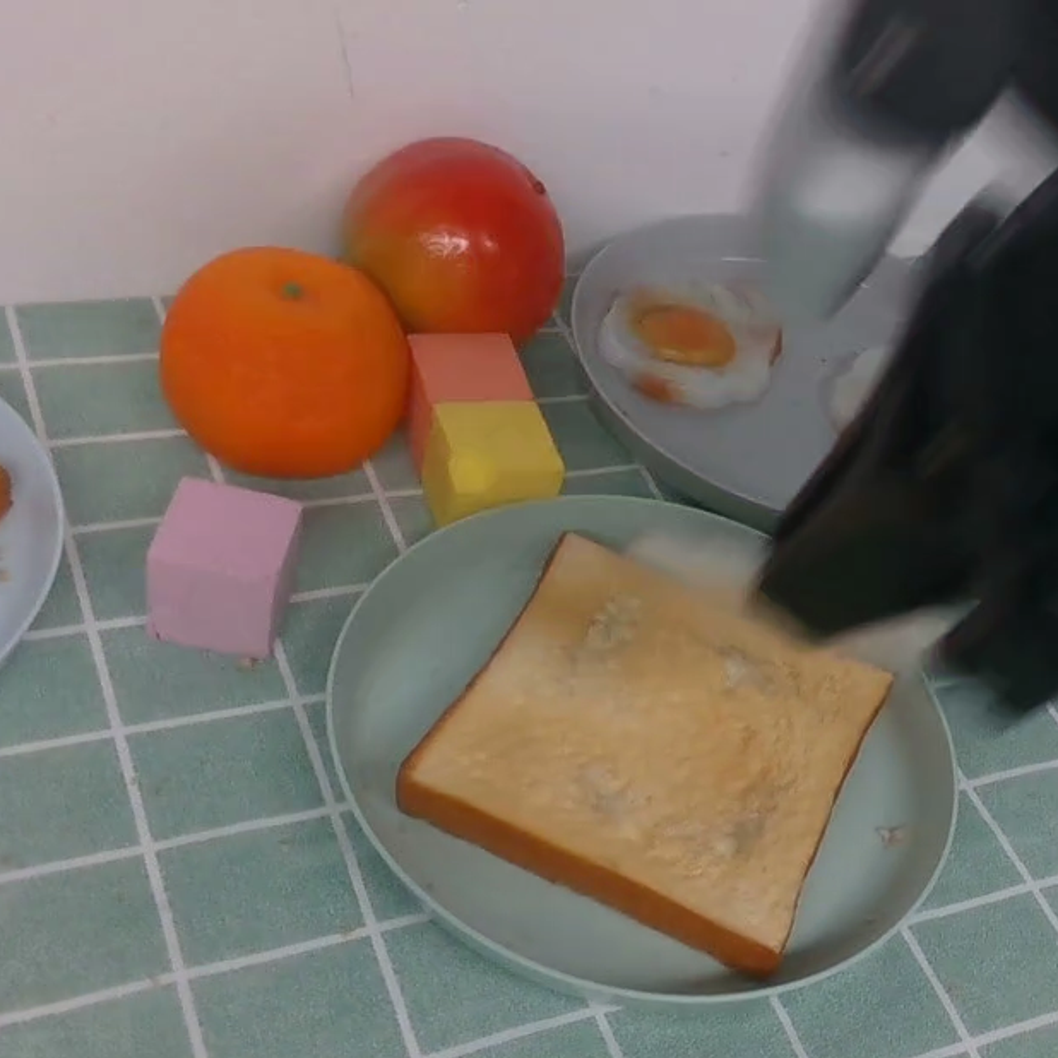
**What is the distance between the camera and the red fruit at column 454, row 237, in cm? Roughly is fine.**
52

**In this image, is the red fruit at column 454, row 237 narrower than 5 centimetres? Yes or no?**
No

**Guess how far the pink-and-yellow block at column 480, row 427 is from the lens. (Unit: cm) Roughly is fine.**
49

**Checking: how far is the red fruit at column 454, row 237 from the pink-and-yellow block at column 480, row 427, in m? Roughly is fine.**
0.07

